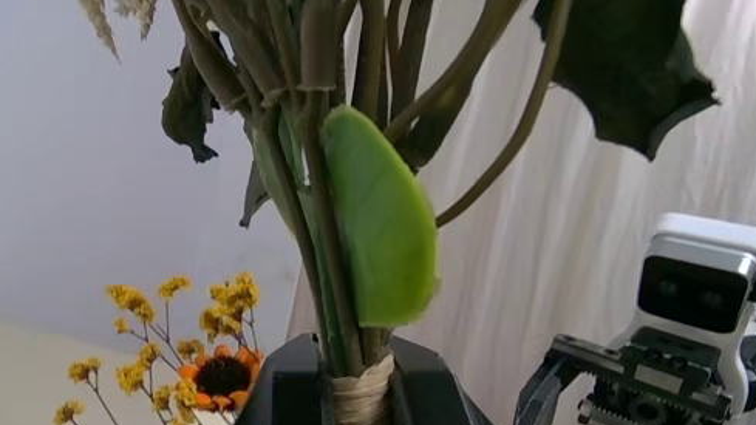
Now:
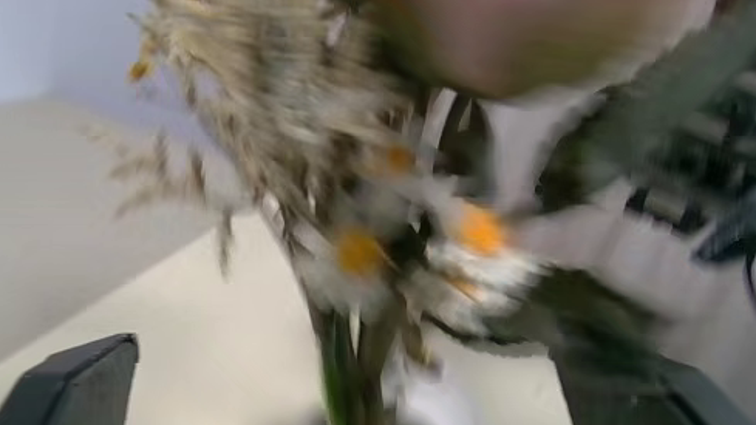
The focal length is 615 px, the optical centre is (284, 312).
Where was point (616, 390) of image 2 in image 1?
on the gripper
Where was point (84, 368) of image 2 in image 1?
on the gripper
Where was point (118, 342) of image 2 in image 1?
on the gripper
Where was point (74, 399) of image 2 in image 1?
on the gripper
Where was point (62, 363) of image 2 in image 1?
on the gripper
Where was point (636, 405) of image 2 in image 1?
on the gripper
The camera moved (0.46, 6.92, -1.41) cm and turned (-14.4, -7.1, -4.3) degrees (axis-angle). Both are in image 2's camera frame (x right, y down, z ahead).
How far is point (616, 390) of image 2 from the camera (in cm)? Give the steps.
In image 1: it moves with the camera, so can't triangulate
Depth by eye ≈ 8.2 cm
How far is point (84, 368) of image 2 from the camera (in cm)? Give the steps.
In image 1: it moves with the camera, so can't triangulate
Depth by eye ≈ 8.2 cm
